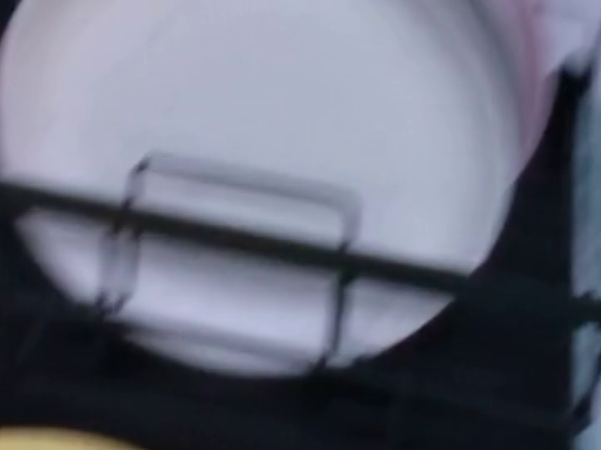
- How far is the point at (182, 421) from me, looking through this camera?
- ~15.7 inches
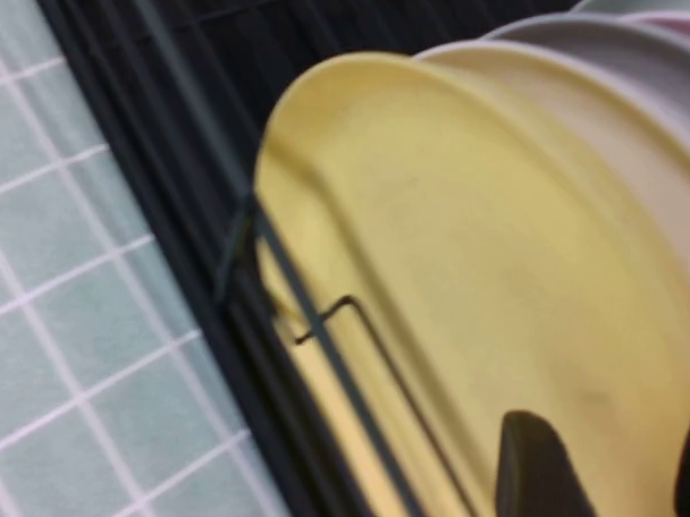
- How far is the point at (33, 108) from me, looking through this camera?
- ~12.8 inches
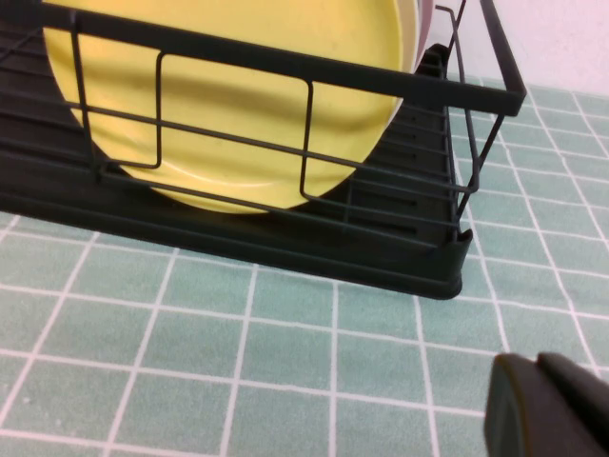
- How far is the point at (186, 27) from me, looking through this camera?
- ~12.4 inches
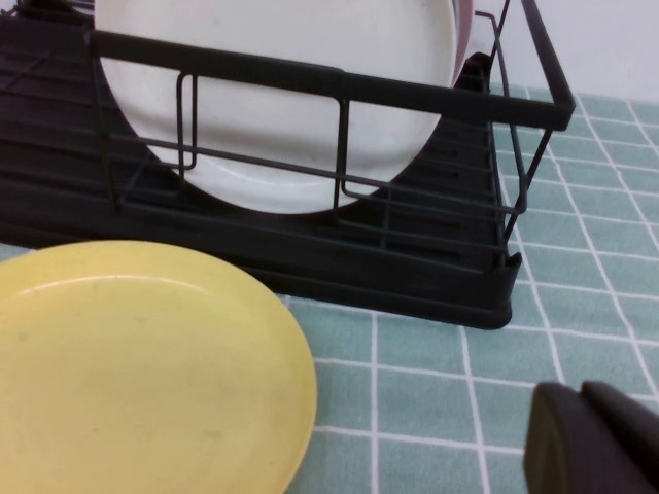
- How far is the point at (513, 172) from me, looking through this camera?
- ~18.4 inches
